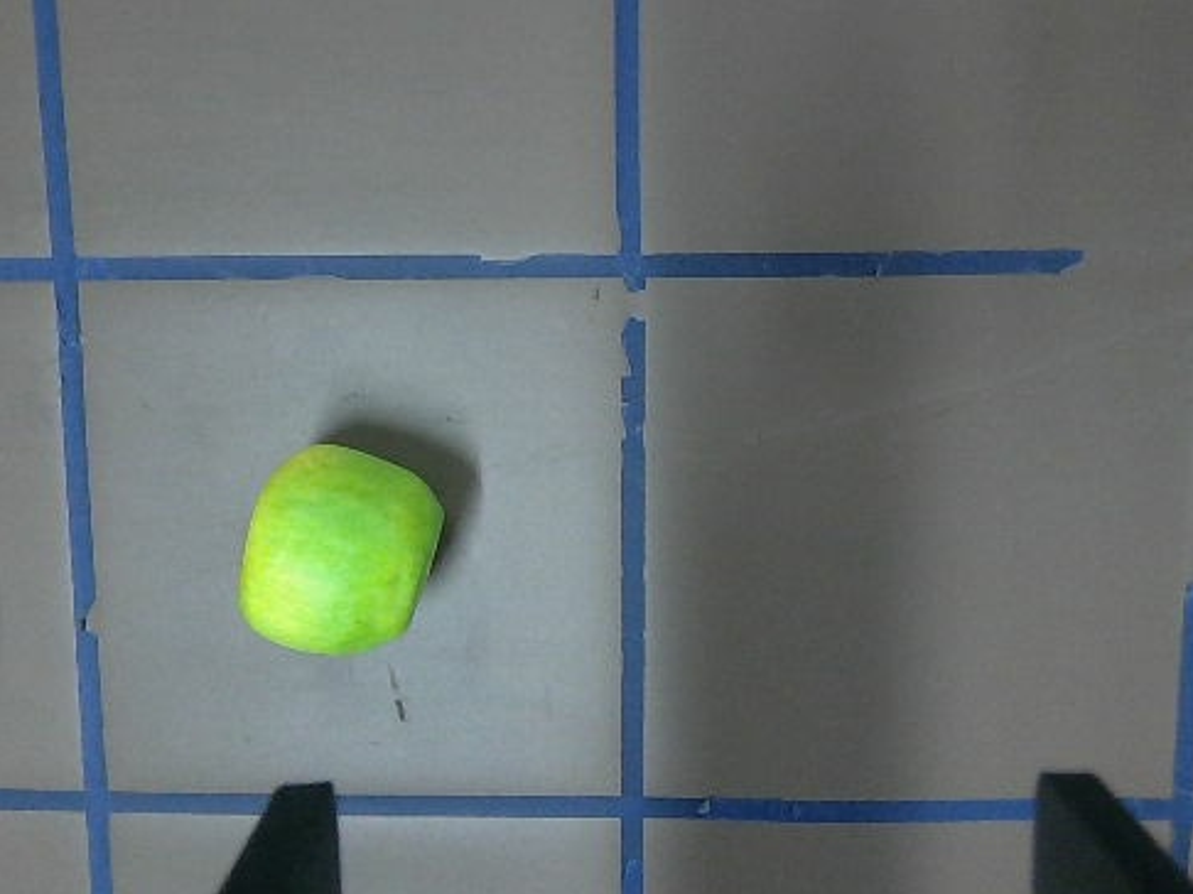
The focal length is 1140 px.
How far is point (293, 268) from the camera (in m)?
0.474
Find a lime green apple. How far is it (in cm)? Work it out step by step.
Pixel: (339, 546)
Edges: (310, 653), (367, 453)
Span in pixels = √((367 - 310)² + (653 - 453)²) = 208 px
Real span ≈ 7.8 cm
Depth = focal length · real span / span in pixels = 1140 · 7.8 / 208 = 42.8 cm
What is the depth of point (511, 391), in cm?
47.8
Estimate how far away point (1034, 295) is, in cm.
46.4
